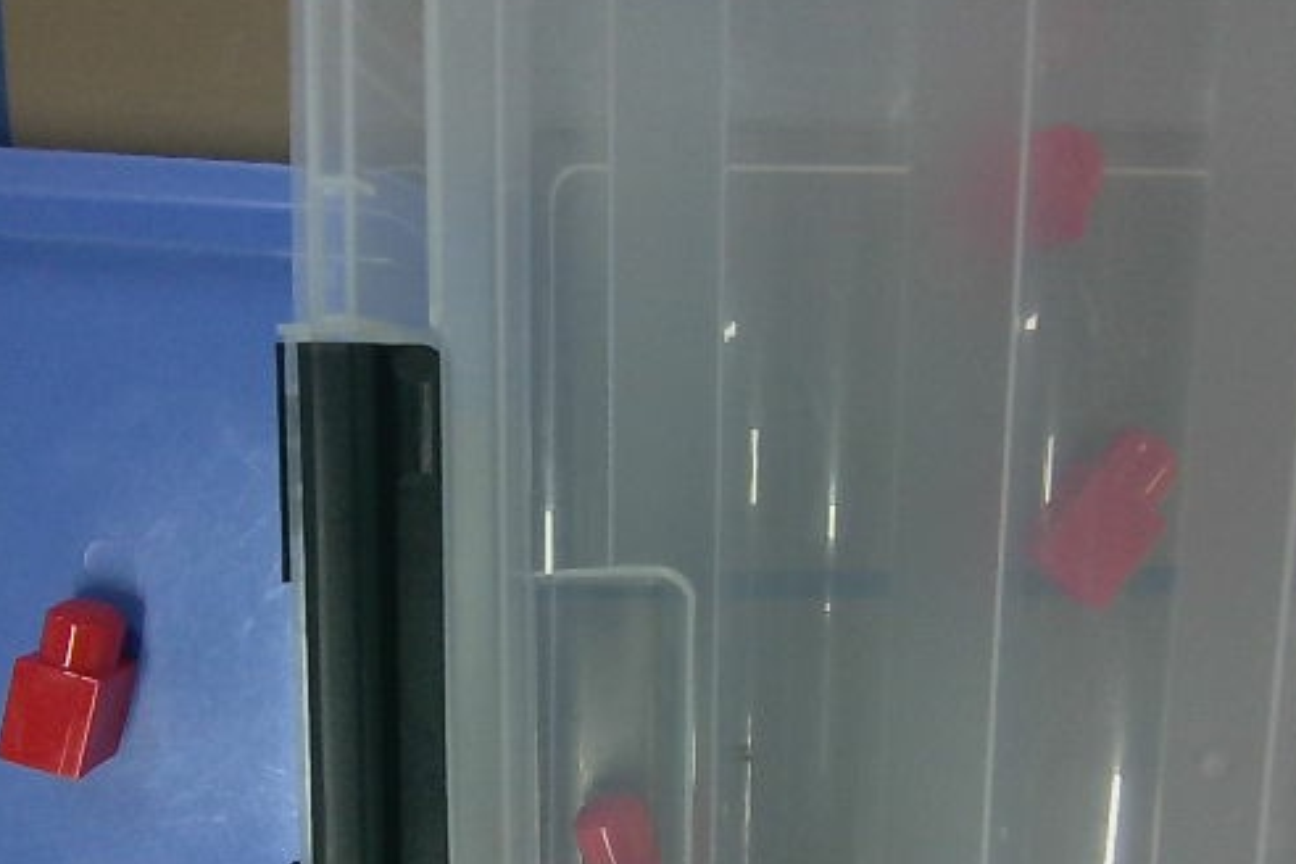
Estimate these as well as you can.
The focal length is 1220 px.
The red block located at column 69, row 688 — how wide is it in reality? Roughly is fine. 4 centimeters
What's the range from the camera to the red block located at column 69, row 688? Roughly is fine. 42 centimeters
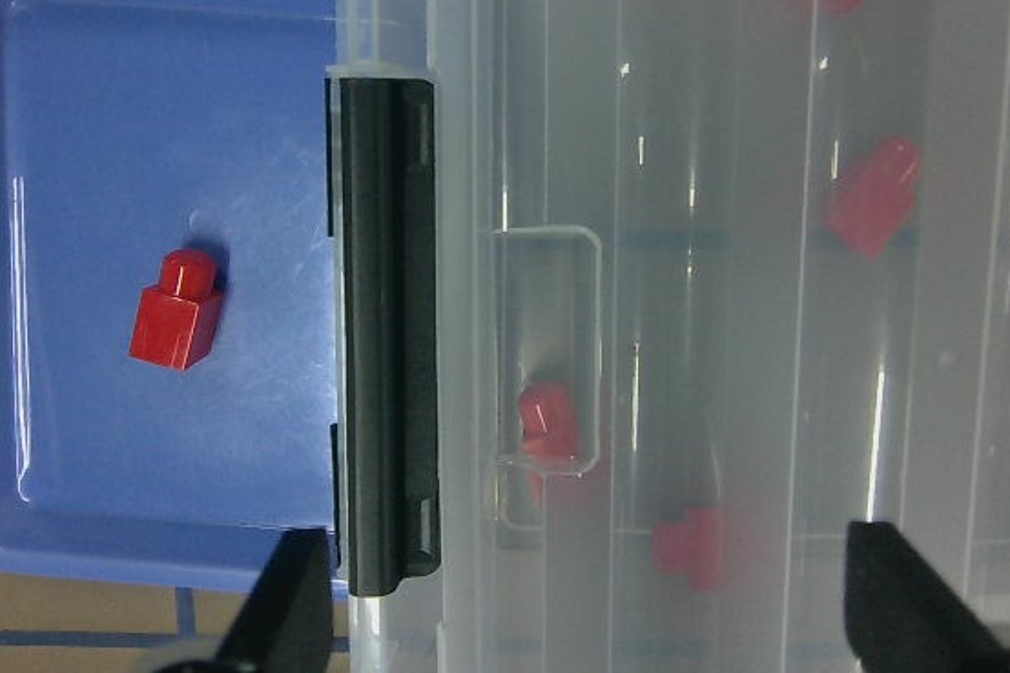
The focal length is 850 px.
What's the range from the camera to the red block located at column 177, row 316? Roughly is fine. 43 centimeters
